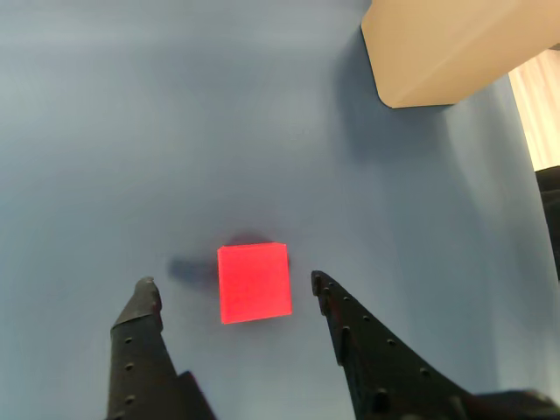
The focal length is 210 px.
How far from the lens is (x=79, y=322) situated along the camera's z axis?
150mm

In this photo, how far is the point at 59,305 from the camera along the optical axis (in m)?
0.149

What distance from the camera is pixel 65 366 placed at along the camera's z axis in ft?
0.487

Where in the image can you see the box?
[446,47]

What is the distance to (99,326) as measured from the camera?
15.2cm

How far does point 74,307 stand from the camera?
0.150m

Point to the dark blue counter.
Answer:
(130, 130)

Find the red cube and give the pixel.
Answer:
[254,283]

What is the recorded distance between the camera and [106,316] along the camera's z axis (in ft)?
0.502

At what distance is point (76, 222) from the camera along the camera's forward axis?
151 millimetres
